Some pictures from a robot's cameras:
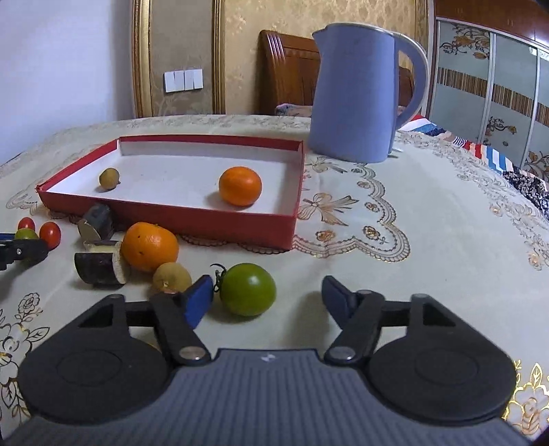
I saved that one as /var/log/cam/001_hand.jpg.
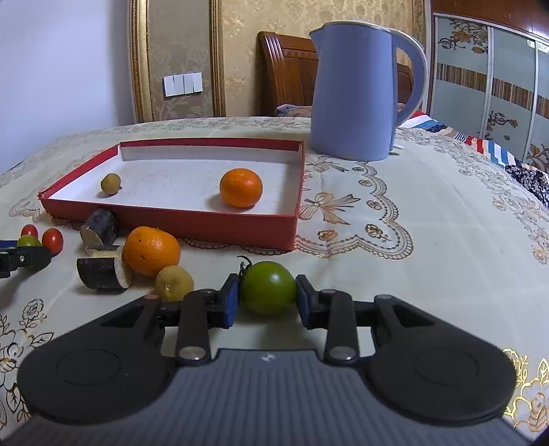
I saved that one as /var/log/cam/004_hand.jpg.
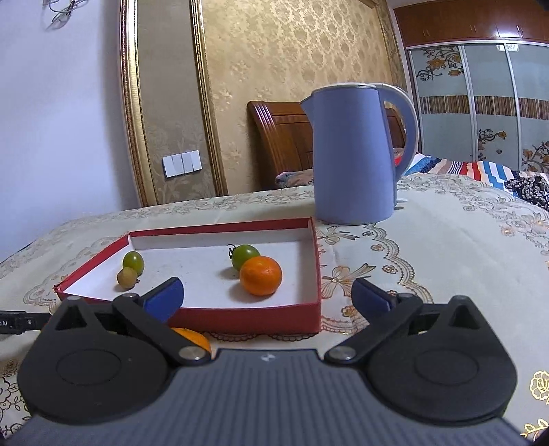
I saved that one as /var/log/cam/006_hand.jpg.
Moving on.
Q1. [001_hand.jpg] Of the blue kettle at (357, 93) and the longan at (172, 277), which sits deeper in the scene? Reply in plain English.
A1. That would be the blue kettle.

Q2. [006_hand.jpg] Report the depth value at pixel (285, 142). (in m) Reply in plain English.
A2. Approximately 1.317 meters.

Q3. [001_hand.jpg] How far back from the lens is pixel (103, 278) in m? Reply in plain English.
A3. Close to 0.151 meters.

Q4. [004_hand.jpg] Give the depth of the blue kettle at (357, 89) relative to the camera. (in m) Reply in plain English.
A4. It's roughly 0.338 meters from the lens.

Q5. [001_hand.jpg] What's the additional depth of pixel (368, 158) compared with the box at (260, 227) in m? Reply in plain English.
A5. Pixel (368, 158) is 0.190 meters farther back.

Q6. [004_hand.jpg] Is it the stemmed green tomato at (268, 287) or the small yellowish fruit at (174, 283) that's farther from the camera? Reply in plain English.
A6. The small yellowish fruit lies farther out.

